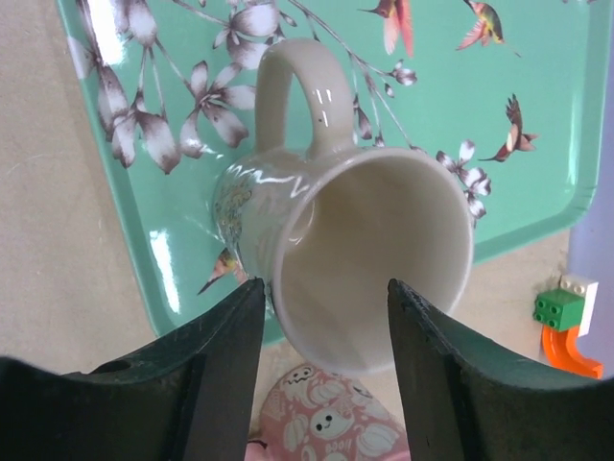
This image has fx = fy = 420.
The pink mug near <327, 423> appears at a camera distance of 27 cm.
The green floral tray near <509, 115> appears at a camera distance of 36 cm.
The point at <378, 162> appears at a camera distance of 17 cm.
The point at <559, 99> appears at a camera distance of 39 cm.
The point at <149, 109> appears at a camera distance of 24 cm.
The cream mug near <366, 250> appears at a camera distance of 22 cm.
